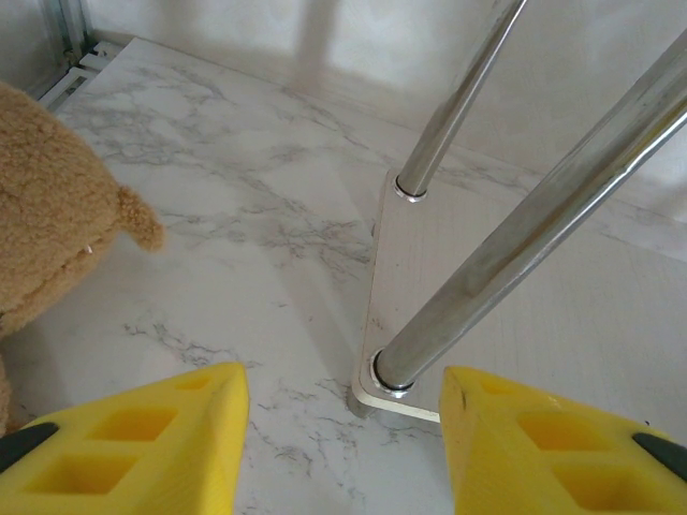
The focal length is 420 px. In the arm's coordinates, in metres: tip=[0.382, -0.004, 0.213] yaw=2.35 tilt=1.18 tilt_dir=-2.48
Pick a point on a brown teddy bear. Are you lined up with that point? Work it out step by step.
Brown teddy bear: at (66, 209)
Going straight down, the gripper lands at: (254, 497)
Gap right in the picture ≈ -0.132 m
Gap up in the picture ≈ 0.125 m
Picture right, in the arm's axes = (cos(yaw), sin(yaw)) = (cos(2.35), sin(2.35)) = (-0.703, 0.711)
Picture up, in the arm's axes = (-sin(yaw), cos(yaw)) = (-0.711, -0.703)
Move = gap right * picture right + gap up * picture up = -0.132 * (-0.703, 0.711) + 0.125 * (-0.711, -0.703) = (0.004, -0.182) m
New position = tip + move = (0.382, -0.004) + (0.004, -0.182) = (0.386, -0.186) m
Length of the move = sqrt(0.004^2 + (-0.182)^2) = 0.182 m
Lined up (within 0.02 m)? 0.182 >= 0.02, so no
